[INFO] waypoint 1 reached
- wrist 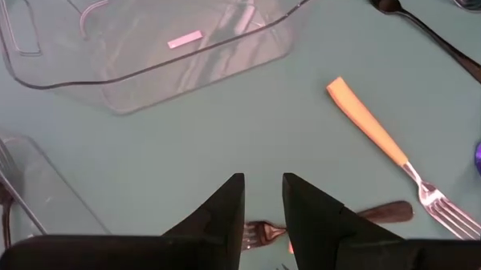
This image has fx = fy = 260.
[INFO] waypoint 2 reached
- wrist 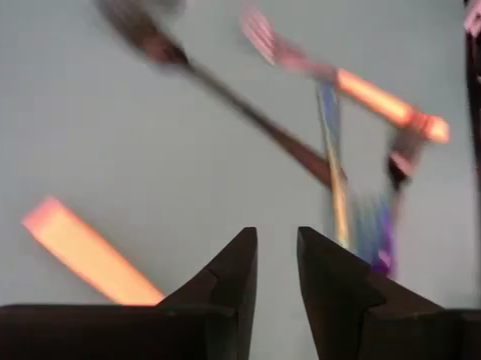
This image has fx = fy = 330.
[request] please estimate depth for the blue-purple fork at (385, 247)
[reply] 23.0 centimetres
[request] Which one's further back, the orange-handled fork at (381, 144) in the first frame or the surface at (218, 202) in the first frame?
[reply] the orange-handled fork at (381, 144) in the first frame
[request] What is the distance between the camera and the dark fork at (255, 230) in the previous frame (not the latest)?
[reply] 25.1 centimetres
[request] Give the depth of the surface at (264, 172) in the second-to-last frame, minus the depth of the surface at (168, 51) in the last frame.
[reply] 5.2 centimetres
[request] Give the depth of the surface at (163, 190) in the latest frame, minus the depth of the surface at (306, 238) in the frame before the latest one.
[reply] 11.3 centimetres
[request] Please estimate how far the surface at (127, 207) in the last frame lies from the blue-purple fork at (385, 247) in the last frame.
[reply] 17.7 centimetres
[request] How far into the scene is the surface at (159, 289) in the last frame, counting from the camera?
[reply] 17.3 centimetres
